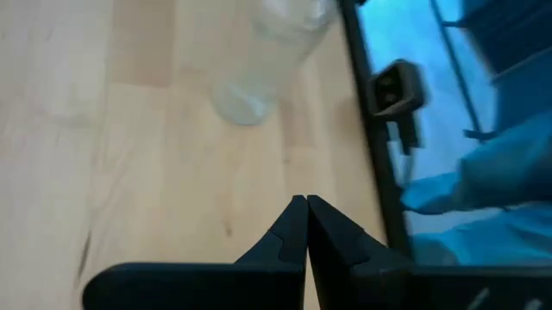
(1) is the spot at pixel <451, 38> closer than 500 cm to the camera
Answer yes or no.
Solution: yes
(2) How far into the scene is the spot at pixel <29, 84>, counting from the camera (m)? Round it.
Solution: 0.19 m
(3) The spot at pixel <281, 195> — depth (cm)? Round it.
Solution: 23 cm
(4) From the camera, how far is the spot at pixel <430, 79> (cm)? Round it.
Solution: 186 cm
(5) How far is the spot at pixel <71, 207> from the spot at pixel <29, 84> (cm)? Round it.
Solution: 9 cm
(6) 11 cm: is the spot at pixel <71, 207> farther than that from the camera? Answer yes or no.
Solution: yes
